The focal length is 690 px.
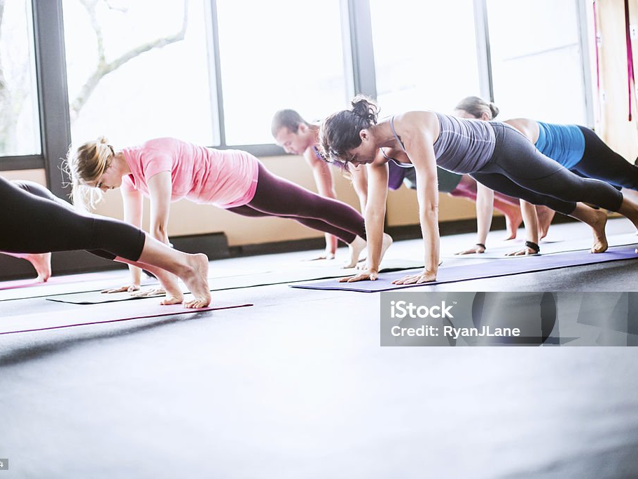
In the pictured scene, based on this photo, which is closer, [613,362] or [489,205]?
[613,362]

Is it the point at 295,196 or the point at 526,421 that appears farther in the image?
the point at 295,196

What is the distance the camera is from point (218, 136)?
18.6 feet

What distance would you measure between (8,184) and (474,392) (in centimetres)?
145

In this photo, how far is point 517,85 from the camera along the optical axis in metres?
6.83

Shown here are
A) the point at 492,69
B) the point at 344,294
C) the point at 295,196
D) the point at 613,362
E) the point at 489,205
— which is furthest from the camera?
the point at 492,69

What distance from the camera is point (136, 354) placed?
1.66 meters

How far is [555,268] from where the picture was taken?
112 inches

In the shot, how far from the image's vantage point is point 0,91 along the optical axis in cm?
489

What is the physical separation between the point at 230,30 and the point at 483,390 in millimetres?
5050

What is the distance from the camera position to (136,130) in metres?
5.43

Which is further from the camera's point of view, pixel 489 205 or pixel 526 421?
pixel 489 205

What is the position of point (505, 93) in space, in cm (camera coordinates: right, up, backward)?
(181, 142, -677)

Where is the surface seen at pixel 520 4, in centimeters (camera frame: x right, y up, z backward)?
(199, 231, -685)

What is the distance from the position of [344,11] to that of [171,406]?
5534 mm

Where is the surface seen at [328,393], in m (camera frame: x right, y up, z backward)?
(0.02, -0.27, -1.23)

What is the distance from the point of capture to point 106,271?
490 centimetres

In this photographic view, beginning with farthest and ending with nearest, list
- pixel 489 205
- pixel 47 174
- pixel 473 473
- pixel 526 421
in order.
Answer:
1. pixel 47 174
2. pixel 489 205
3. pixel 526 421
4. pixel 473 473

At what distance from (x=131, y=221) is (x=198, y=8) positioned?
324 centimetres

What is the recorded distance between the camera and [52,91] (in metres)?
4.95

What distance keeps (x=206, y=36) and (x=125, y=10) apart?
0.66 meters

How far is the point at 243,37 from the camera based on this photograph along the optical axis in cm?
580

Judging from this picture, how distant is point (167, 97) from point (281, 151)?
3.41ft
